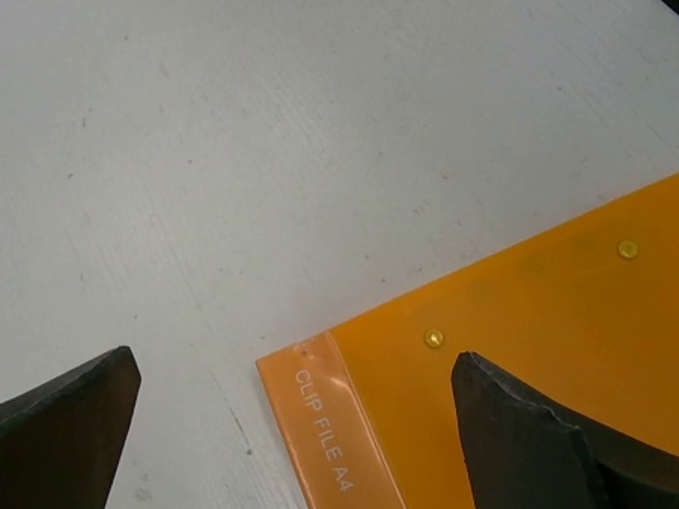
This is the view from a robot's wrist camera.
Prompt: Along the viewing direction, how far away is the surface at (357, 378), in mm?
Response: ~246 mm

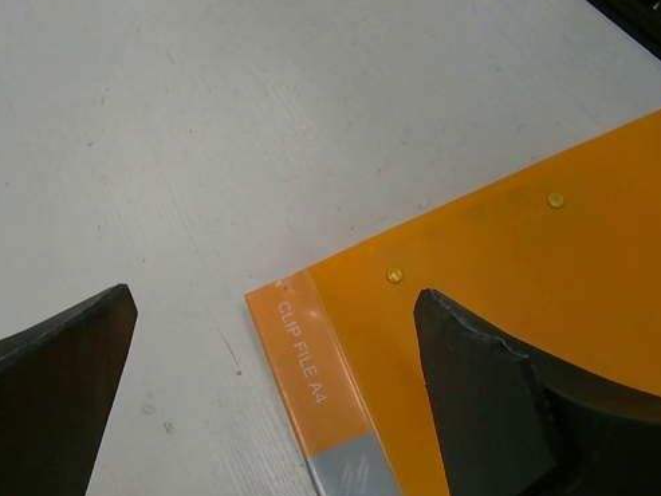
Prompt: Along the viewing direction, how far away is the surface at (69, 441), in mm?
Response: ~106 mm

